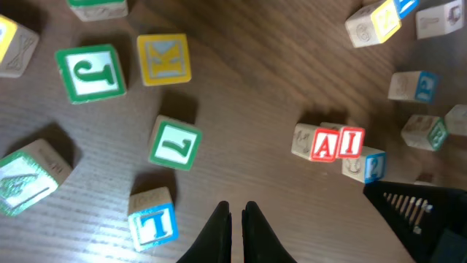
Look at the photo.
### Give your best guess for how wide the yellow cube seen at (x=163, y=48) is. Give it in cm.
3.0 cm, roughly.

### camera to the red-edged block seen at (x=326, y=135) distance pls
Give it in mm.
Somewhere near 211 mm.

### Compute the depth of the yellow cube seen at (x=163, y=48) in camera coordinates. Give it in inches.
5.8 in, roughly.

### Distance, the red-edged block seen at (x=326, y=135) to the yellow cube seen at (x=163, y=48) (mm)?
It's about 152 mm.

